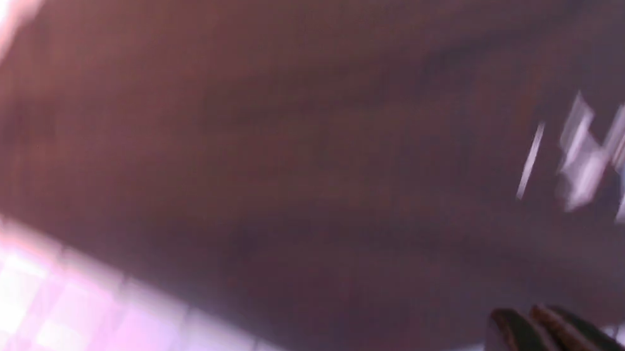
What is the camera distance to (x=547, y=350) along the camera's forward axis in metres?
0.090

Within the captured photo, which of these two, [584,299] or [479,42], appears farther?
[479,42]

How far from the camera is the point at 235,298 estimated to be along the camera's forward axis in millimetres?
356

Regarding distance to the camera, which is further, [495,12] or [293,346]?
[495,12]

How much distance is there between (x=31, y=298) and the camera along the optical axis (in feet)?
1.219

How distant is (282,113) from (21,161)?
18.6 cm

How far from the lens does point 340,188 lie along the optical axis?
0.373 meters

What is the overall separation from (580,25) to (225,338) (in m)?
0.316

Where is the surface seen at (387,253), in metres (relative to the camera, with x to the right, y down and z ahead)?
(0.047, 0.049, 0.356)

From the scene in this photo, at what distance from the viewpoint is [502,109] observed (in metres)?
0.381

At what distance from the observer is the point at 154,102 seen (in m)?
0.412

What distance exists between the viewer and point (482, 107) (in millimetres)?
383

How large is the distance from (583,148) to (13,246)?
0.377 m

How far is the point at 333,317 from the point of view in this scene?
34.6 cm

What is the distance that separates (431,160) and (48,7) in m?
0.314

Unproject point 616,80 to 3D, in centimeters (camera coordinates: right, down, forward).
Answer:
(20.0, -6.3, 38.1)

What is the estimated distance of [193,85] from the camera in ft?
1.358

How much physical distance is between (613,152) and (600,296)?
0.307 feet

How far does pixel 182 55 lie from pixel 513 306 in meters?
0.284

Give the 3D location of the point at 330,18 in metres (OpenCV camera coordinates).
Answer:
(0.013, -0.114, 0.422)

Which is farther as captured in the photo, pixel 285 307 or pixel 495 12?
pixel 495 12
